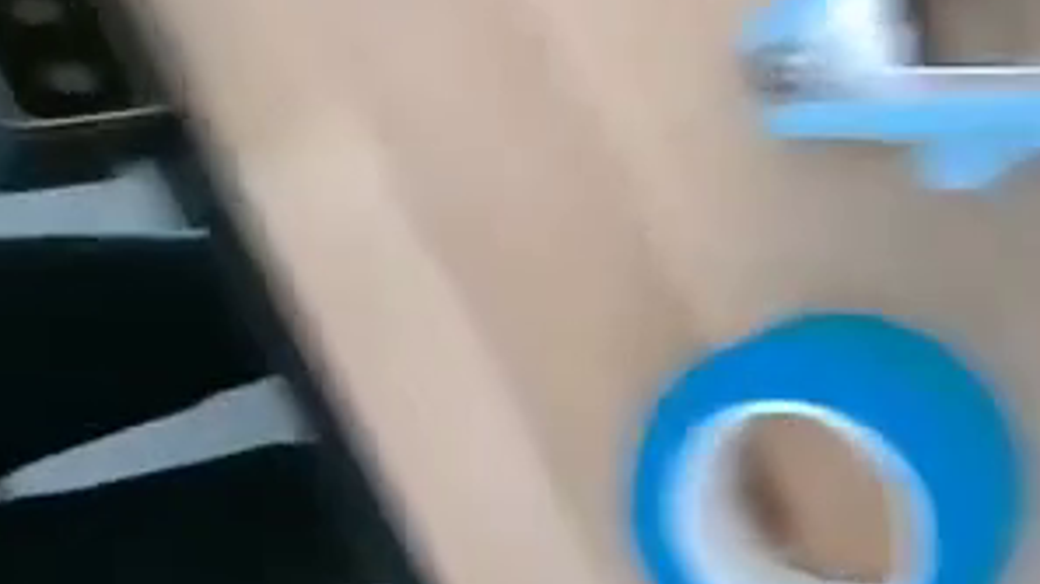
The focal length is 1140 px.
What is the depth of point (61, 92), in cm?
25.3
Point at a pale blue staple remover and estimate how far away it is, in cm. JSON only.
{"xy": [849, 85], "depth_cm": 16.8}
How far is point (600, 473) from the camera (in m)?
0.234
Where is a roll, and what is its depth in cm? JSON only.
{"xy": [849, 372], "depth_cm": 16.8}
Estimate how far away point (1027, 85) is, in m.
0.146
